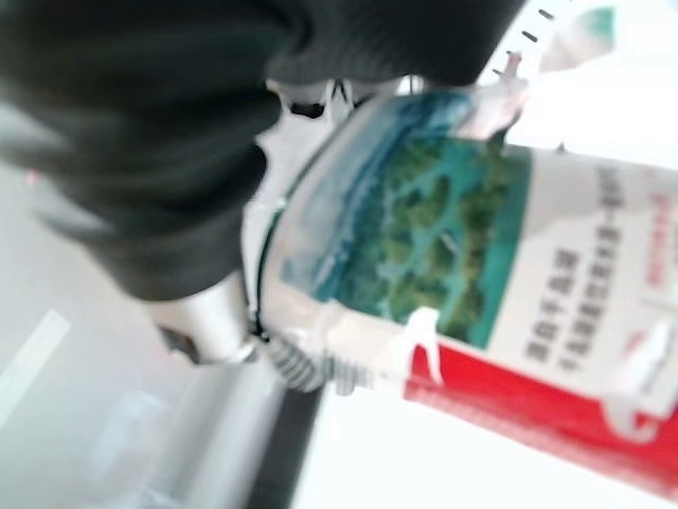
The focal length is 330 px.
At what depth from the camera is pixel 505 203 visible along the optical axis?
67 millimetres

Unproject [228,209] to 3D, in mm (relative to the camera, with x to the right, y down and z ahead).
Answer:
(-19, -12, 67)

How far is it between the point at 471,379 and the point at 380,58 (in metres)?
0.07

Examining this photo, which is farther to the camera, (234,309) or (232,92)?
(234,309)

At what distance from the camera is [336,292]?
7.8 cm

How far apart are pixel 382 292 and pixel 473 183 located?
0.096 feet

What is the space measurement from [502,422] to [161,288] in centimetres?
7.9

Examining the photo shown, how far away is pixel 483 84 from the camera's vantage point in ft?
0.28

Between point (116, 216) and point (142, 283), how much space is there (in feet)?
0.07

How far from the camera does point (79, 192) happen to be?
0.06 metres

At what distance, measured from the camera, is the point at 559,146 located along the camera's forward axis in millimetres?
73

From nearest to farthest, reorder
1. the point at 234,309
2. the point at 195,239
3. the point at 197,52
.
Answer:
the point at 197,52
the point at 195,239
the point at 234,309

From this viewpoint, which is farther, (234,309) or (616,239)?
(234,309)

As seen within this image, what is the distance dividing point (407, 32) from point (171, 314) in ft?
0.27

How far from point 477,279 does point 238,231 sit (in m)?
0.05

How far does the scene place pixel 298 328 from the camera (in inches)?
3.29

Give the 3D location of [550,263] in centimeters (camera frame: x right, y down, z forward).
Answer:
(4.0, -0.1, 5.9)

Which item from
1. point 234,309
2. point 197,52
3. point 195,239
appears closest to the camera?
point 197,52

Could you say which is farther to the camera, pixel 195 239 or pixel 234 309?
pixel 234 309

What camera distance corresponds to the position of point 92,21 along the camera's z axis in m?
0.04

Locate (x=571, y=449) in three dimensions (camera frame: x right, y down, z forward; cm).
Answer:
(4.5, 3.3, 6.1)

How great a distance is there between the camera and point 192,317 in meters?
0.09

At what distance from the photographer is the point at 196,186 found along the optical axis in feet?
0.20
